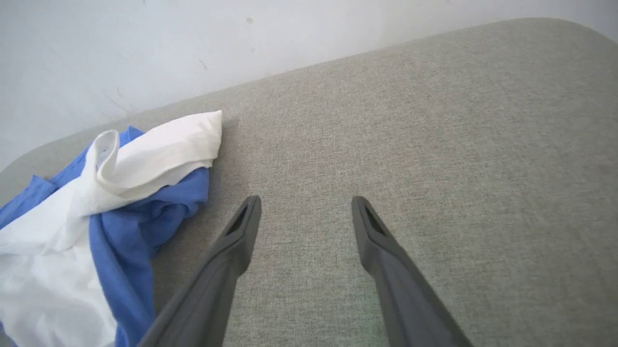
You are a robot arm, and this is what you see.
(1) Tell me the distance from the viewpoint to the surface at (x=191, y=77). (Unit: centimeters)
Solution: 49 centimeters from the camera.
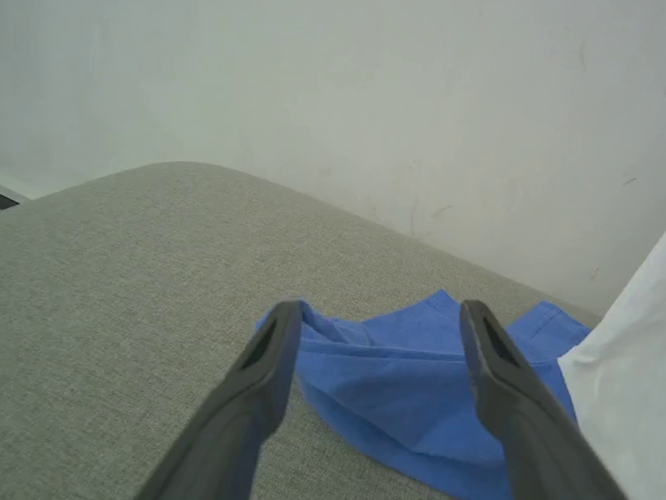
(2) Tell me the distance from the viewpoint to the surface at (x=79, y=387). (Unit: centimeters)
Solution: 22 centimeters from the camera.
